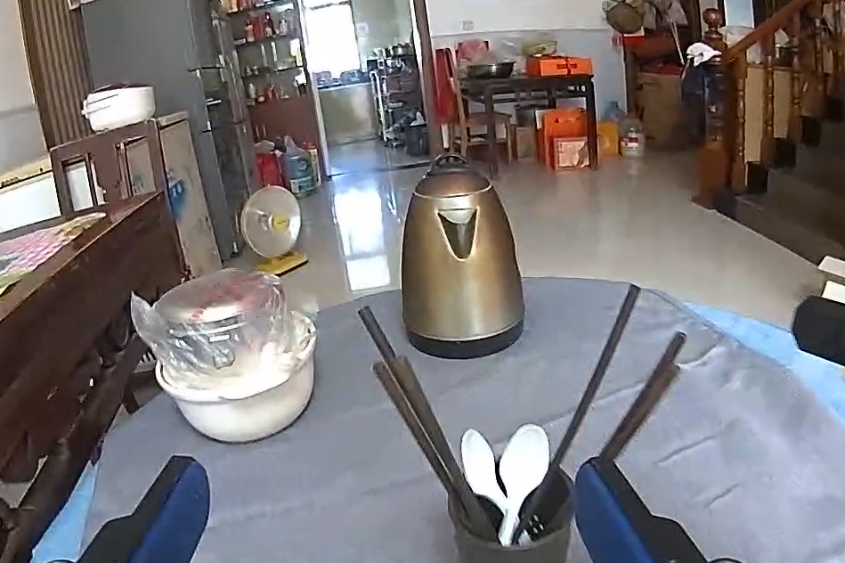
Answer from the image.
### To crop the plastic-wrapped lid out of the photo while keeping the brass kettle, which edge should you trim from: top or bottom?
bottom

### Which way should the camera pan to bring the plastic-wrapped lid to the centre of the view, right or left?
left

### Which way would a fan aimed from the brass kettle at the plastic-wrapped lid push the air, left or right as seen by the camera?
left

